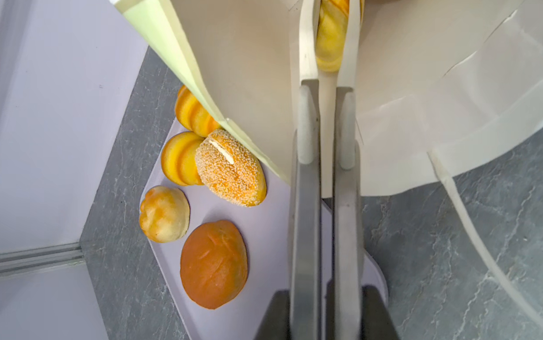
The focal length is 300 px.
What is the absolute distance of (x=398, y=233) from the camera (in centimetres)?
25.2

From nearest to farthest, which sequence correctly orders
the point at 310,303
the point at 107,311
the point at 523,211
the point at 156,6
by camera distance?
the point at 310,303 < the point at 156,6 < the point at 523,211 < the point at 107,311

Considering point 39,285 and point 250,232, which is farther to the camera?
point 39,285

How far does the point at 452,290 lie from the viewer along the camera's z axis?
8.74 inches

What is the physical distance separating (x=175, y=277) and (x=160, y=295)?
0.202 feet

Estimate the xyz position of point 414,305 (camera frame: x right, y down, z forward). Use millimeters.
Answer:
(119, 104, 244)

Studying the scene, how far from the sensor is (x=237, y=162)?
1.109 feet

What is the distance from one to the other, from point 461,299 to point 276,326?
0.678 feet

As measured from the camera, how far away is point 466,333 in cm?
21.7

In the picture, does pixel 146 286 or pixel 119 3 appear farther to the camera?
pixel 146 286

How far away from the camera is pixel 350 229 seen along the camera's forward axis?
93 mm

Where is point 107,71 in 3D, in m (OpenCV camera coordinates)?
(-0.309, -0.181, 0.620)

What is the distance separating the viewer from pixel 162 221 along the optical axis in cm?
44.7

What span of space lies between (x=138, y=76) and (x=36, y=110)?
0.576 feet

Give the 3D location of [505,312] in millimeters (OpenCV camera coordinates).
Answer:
(166, 94, 198)

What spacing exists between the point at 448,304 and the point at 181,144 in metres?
0.345

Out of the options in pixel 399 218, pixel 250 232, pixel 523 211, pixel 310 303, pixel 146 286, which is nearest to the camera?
pixel 310 303

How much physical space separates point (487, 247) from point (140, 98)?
591mm

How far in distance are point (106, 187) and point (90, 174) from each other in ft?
0.237

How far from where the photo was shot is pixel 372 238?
0.269 m

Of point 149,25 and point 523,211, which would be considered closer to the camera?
point 149,25

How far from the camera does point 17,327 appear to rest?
26.93 inches

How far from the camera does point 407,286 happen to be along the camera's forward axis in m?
0.247
